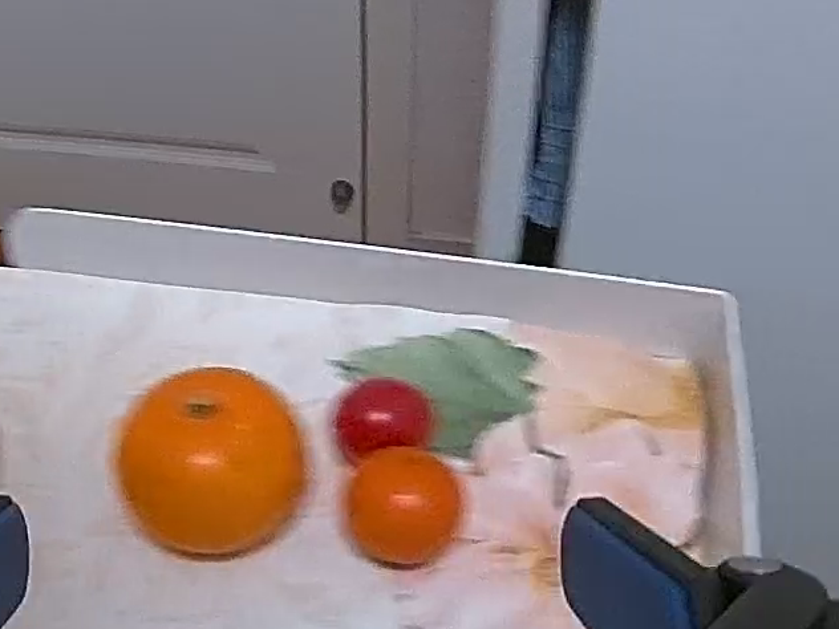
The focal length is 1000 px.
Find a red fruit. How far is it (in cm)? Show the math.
Position in the image: (381, 410)
Edge pixels: (334, 426), (430, 405)
Size in pixels = √((430 − 334)² + (426 − 405)²) = 98 px
True size ≈ 3.1 cm
Depth = focal length × true size ÷ size in pixels = 1000 × 3.1 ÷ 98 = 31.6 cm
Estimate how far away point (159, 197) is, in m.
1.543
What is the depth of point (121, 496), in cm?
29.8
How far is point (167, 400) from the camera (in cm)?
29.5
